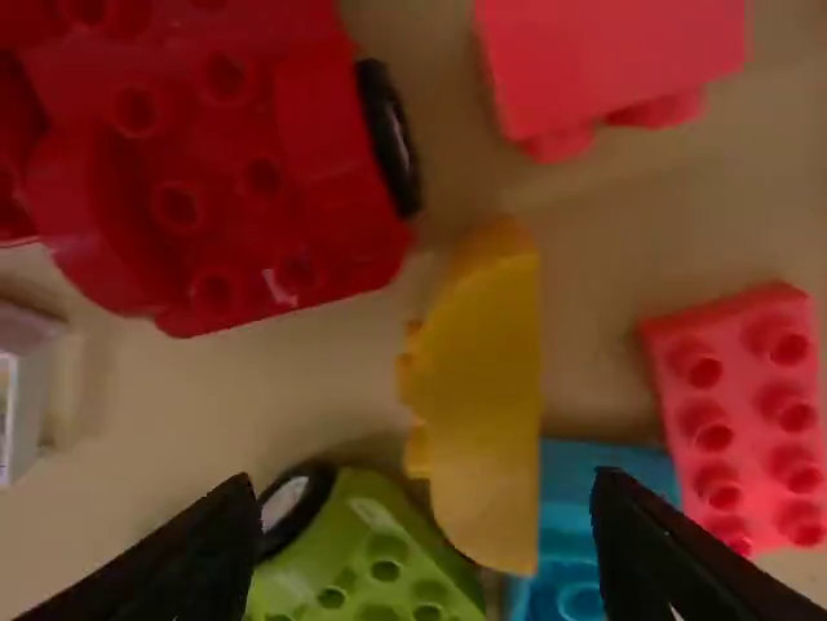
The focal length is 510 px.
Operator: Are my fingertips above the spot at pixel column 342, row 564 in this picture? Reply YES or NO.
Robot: YES.
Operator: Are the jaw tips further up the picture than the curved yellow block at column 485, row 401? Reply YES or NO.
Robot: NO.
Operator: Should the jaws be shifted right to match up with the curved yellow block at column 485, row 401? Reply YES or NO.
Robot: YES.
